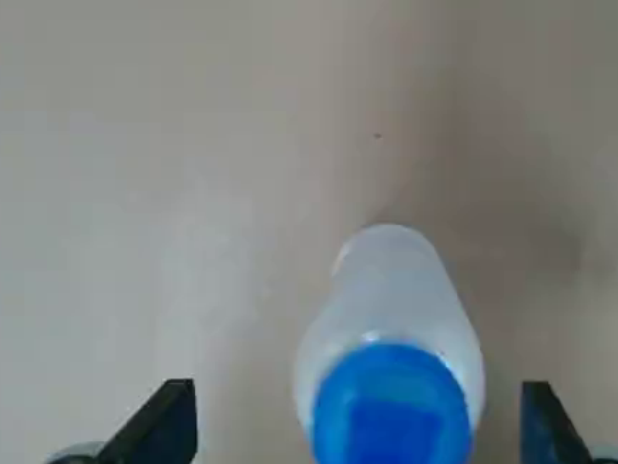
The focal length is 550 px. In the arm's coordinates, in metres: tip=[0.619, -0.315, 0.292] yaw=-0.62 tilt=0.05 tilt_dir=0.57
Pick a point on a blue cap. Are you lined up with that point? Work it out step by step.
Blue cap: pixel (389, 431)
Spot straight below the gripper: (364, 369)
Gap right in the image: about 0.008 m
Gap up in the image: about -0.011 m
Image right, in the arm's axes = (cos(yaw), sin(yaw)) = (cos(-0.62), sin(-0.62)) = (0.814, -0.581)
Image up, in the arm's axes = (-sin(yaw), cos(yaw)) = (0.581, 0.814)
Move = gap right * image right + gap up * image up = 0.008 * (0.814, -0.581) + (-0.011) * (0.581, 0.814) = (0.000, -0.014) m
New position = tip + move = (0.619, -0.315) + (0.000, -0.014) = (0.619, -0.329) m
Distance to move = sqrt(0.000^2 + (-0.014)^2) = 0.014 m
Lined up (within 0.02 m)? 0.014 < 0.02, so yes
